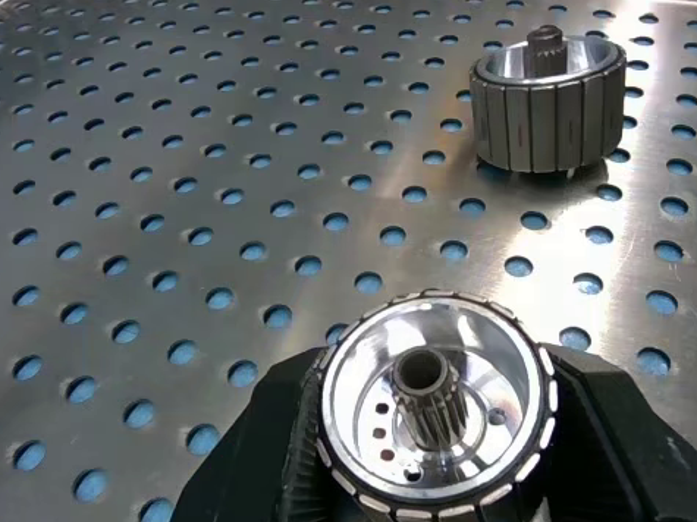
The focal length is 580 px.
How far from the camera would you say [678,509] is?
0.200 feet

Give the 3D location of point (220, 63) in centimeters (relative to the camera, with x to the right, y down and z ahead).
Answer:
(-4.6, -7.1, 21.1)

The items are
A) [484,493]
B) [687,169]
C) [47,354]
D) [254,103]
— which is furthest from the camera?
[254,103]

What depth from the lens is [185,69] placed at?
0.21 metres

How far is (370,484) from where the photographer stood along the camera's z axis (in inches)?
3.12

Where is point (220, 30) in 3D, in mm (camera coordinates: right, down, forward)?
(-49, -89, 228)

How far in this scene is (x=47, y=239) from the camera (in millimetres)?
159

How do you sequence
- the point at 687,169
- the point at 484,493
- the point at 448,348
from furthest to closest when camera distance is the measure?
the point at 687,169
the point at 448,348
the point at 484,493

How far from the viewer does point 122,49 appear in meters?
0.23

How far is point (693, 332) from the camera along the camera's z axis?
0.383 ft

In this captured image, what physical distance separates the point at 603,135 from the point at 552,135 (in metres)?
0.01

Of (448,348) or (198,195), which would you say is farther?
(198,195)

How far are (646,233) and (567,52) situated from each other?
52 mm

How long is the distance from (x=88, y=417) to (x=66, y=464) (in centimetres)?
1.0

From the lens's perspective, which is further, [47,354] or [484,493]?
[47,354]

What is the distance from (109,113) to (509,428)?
0.565 feet

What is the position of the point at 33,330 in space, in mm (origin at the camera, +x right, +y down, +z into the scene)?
(-74, 17, 137)

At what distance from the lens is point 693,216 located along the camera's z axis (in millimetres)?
139

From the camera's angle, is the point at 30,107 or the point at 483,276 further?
the point at 30,107

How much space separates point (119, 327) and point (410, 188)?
0.08m

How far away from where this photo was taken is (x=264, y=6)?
23.8 cm

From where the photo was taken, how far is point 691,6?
206 mm

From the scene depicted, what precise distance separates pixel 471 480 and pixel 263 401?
0.04m
